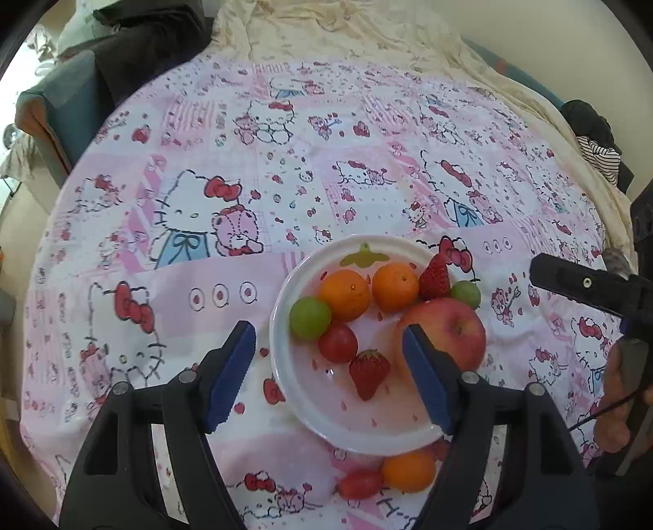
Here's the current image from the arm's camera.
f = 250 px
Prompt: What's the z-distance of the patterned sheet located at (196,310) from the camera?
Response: 18.3 centimetres.

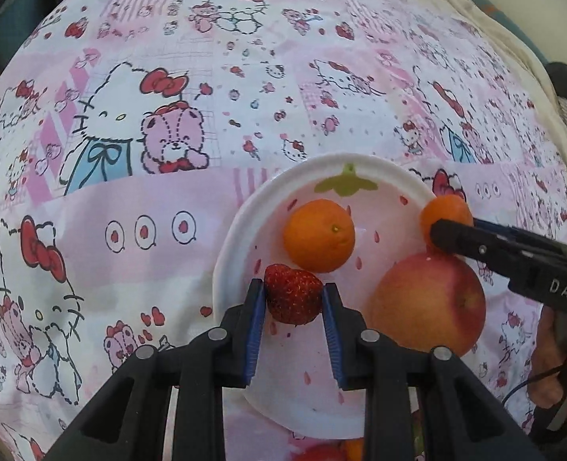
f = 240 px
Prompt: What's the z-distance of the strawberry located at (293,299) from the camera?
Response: 11.6 centimetres.

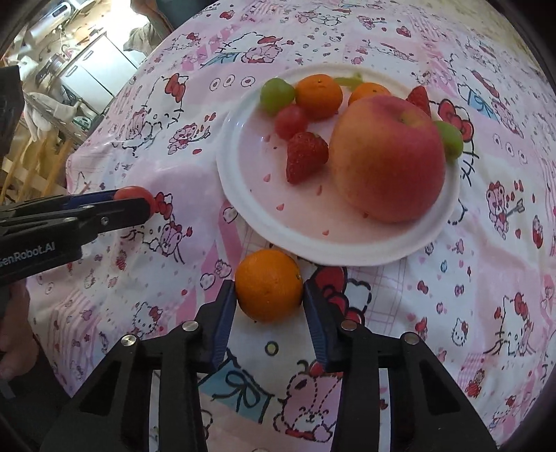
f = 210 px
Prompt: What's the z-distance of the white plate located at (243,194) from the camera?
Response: 15.0 centimetres.

